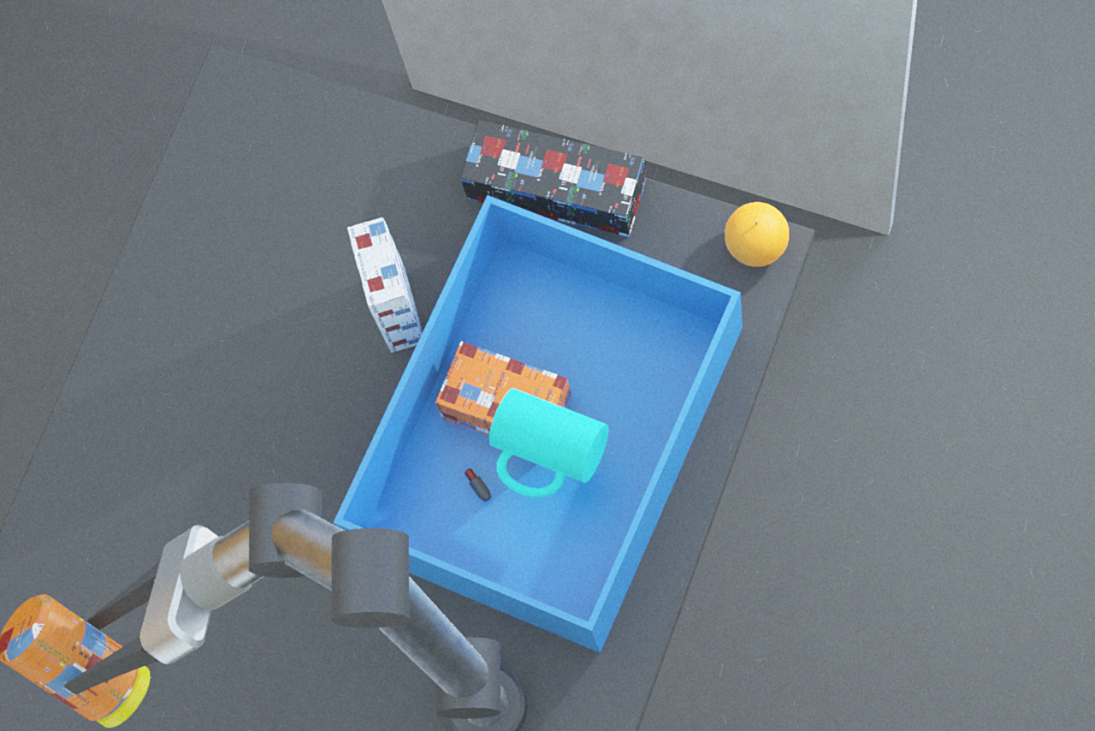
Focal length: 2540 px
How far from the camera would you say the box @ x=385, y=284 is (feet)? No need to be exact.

9 ft

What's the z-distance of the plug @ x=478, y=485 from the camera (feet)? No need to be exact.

9 ft

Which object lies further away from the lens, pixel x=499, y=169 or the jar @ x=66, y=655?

Pixel x=499, y=169

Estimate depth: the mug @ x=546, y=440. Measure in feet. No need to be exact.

9 ft

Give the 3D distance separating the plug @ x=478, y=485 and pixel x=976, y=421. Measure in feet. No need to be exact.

4 ft

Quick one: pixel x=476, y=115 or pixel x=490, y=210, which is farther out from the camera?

Pixel x=476, y=115

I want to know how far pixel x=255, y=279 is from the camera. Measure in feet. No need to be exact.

10 ft

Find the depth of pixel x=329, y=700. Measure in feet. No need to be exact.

9 ft

